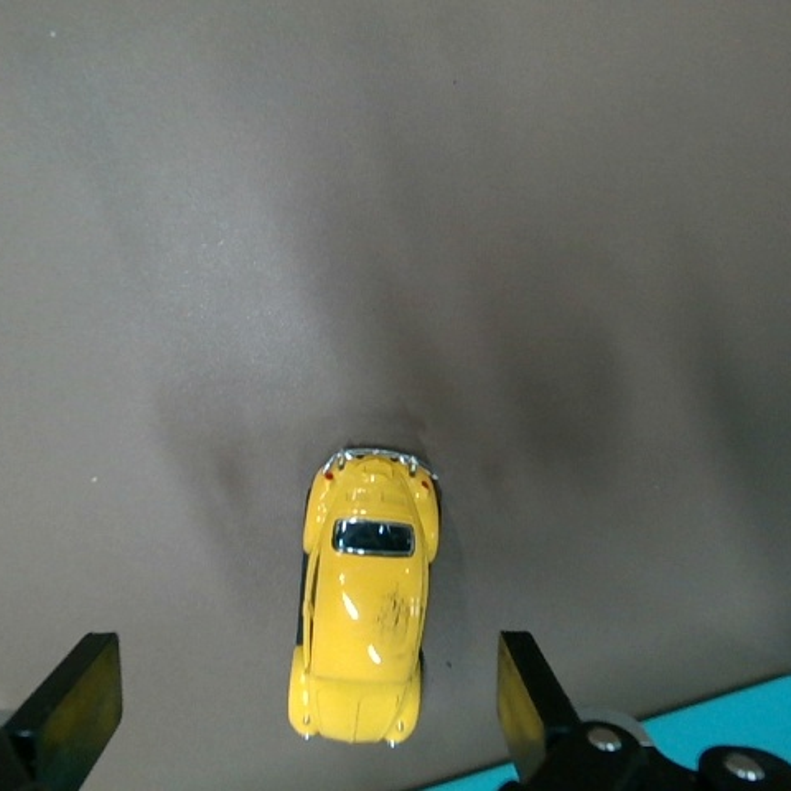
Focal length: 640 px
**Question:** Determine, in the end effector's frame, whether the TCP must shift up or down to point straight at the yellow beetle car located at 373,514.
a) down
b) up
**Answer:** b) up

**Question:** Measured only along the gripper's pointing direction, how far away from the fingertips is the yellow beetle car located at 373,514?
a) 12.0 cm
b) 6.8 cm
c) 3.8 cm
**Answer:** c) 3.8 cm

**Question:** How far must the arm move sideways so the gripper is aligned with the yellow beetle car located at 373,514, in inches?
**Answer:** 0.7 in to the right

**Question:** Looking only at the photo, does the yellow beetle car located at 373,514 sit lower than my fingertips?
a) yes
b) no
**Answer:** b) no

